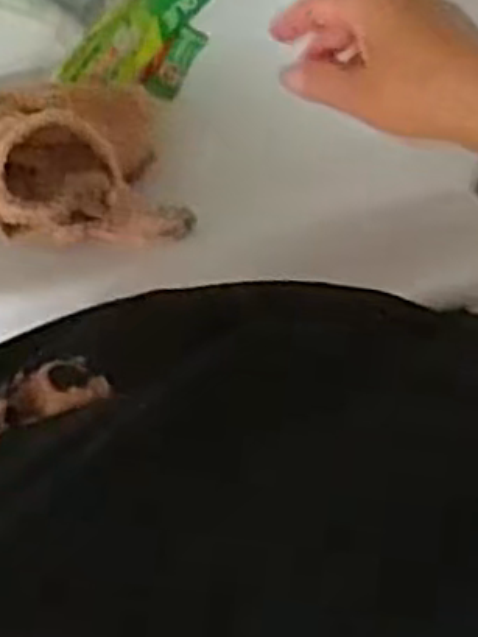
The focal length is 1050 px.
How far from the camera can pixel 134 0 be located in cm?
60.8

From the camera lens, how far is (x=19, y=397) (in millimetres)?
388

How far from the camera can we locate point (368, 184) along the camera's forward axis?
54.0 centimetres

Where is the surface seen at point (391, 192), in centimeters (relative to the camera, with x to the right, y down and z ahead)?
(7.7, -6.4, 53.2)

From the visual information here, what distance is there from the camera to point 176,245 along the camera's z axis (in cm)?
56.6

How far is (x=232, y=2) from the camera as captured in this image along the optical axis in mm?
654

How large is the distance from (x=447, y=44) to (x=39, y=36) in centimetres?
26.3

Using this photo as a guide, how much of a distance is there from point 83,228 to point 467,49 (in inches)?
8.93

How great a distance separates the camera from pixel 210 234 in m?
0.56

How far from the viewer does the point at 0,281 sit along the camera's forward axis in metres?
0.56

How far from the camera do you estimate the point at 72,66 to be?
0.59 m

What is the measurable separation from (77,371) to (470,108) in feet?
0.65

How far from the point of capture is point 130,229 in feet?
1.87

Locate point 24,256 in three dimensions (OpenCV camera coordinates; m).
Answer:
(-0.116, -0.034, 0.562)

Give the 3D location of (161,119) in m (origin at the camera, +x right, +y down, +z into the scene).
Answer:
(-0.046, -0.116, 0.611)
